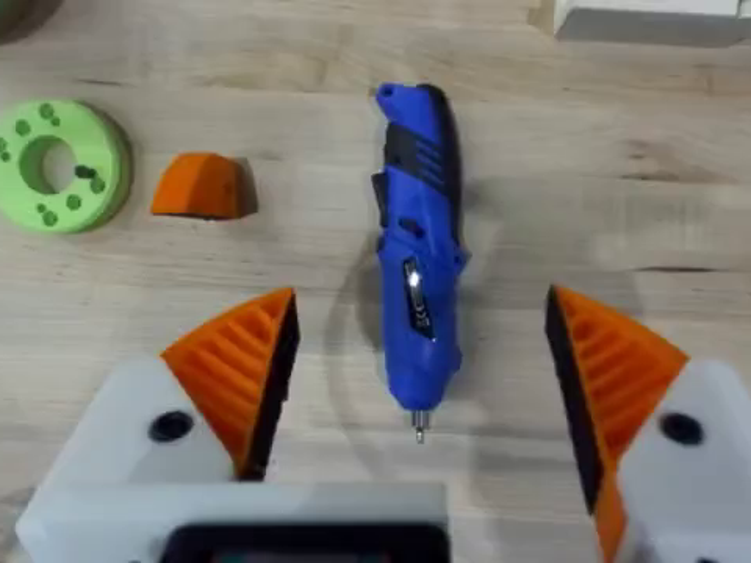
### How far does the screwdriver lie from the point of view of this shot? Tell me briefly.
34.5 cm or so.

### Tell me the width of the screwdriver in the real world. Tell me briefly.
Close to 5.5 cm.

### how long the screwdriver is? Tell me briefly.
19.9 cm end to end.

